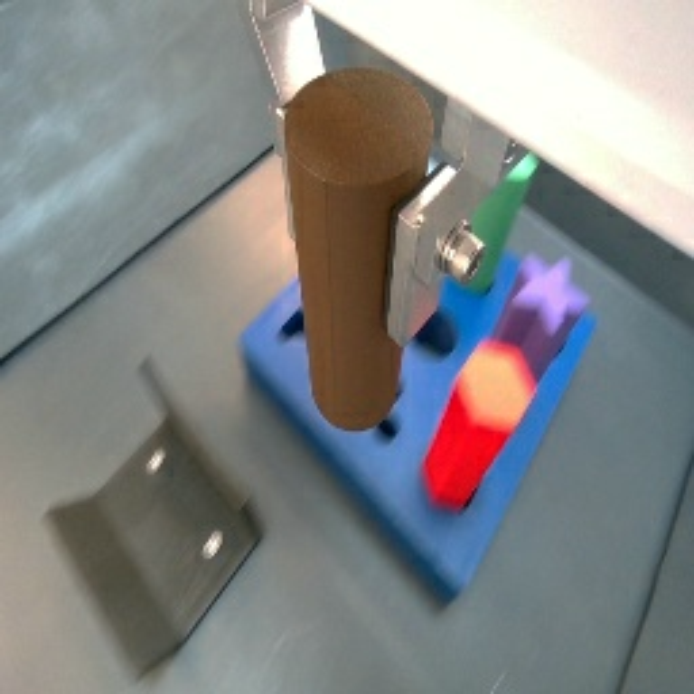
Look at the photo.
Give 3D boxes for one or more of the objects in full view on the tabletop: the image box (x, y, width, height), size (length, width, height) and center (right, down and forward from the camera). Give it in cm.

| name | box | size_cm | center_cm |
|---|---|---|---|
| metal bracket | [49, 363, 211, 309] | [12.9, 10.5, 4.8] | [-14.8, 9.7, 32.0] |

